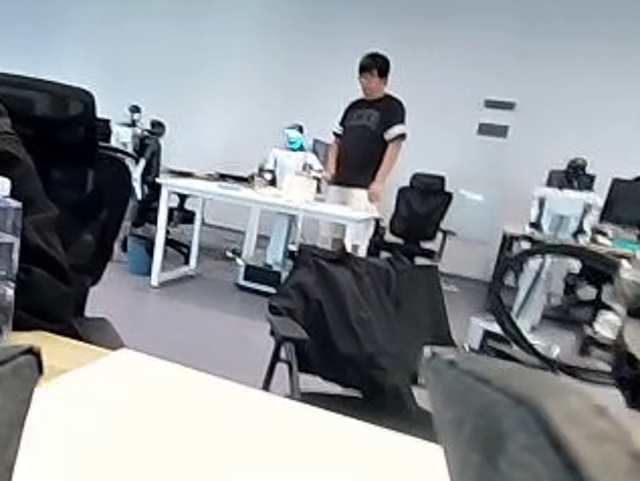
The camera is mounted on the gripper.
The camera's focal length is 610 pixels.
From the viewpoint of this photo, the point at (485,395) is 7.9 centimetres away.
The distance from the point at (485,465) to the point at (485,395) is 0.9 centimetres.
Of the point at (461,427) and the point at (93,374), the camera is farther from the point at (93,374).
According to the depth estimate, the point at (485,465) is 7.9 centimetres from the camera.
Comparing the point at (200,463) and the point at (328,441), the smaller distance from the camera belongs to the point at (200,463).
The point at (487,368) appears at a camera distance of 8.3 centimetres.
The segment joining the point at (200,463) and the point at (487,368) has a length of 50.1 centimetres.
